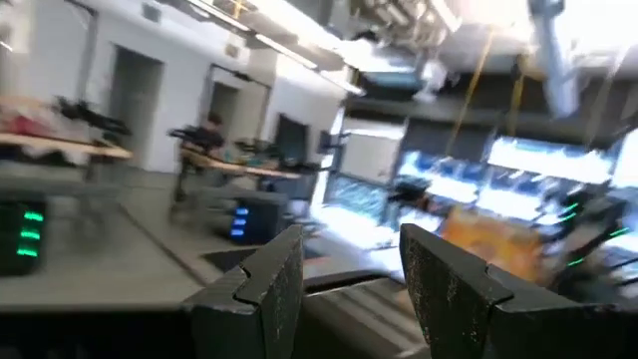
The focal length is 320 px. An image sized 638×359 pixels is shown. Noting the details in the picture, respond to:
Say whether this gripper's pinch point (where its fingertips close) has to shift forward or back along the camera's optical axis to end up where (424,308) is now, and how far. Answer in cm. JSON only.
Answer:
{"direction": "back", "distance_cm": 2.3}

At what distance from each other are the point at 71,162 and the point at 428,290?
10.344 ft

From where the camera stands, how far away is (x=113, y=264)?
234.7 centimetres

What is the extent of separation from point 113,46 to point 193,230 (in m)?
2.464

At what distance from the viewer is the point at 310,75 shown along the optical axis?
4.969 m

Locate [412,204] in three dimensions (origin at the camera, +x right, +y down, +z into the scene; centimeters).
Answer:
(124.2, 30.5, 445.2)

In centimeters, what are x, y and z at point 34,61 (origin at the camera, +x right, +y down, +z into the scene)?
(-282.8, -119.4, 314.4)

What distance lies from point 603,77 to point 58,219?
579.9 centimetres

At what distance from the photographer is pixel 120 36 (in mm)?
3881

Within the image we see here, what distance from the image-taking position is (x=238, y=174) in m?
3.566

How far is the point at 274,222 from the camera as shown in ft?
12.177

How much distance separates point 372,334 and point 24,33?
4.284 metres

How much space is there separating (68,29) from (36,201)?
222.9 centimetres

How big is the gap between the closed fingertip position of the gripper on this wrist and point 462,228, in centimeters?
58.5

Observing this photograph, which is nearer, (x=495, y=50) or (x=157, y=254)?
(x=157, y=254)

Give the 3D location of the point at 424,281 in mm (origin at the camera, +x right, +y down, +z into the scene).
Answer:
(27, 26, 86)

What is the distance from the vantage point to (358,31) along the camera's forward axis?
3931 mm

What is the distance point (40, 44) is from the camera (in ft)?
10.333

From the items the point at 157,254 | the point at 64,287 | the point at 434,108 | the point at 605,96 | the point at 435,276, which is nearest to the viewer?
the point at 435,276

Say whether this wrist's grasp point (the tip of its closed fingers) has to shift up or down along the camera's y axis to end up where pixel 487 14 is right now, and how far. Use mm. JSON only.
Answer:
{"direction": "up", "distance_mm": 1737}

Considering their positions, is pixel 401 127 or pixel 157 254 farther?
pixel 401 127

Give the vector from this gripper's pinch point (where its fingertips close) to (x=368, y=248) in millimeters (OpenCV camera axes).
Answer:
(588, 834, 4069)

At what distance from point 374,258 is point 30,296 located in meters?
3.210

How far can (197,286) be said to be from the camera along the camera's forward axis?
7.688 ft

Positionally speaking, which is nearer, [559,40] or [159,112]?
[559,40]

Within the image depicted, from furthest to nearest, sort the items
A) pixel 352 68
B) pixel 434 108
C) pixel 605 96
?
pixel 352 68 → pixel 434 108 → pixel 605 96

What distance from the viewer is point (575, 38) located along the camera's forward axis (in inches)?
120.87
